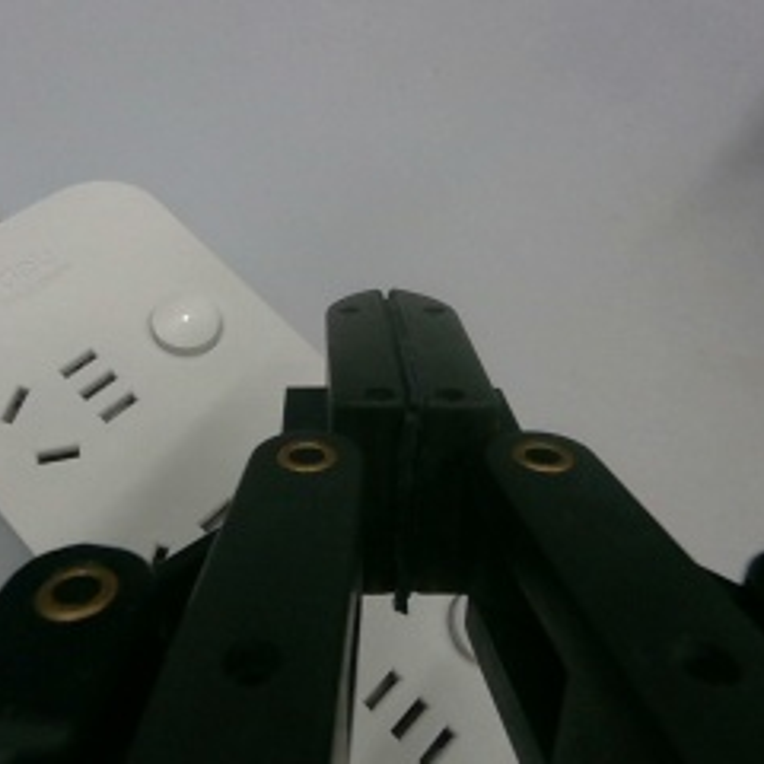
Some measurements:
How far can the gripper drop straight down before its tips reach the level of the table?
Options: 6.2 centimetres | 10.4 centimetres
6.2 centimetres
